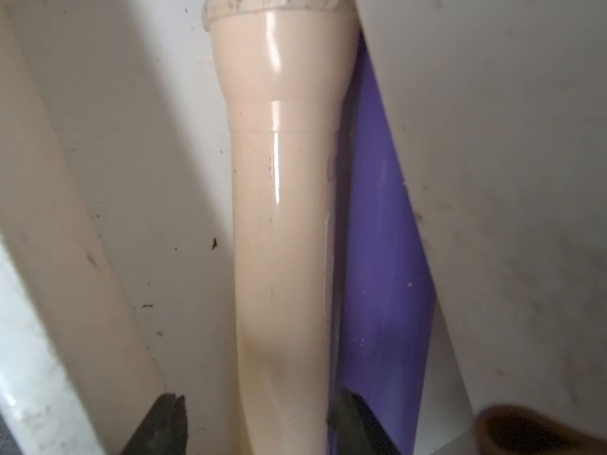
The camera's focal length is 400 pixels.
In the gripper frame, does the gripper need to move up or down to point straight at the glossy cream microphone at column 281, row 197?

up

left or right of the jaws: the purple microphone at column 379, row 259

right

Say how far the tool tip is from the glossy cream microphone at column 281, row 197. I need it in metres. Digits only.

0.050

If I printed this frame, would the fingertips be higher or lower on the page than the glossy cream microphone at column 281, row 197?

lower

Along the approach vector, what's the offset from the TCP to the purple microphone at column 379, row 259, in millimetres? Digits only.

33

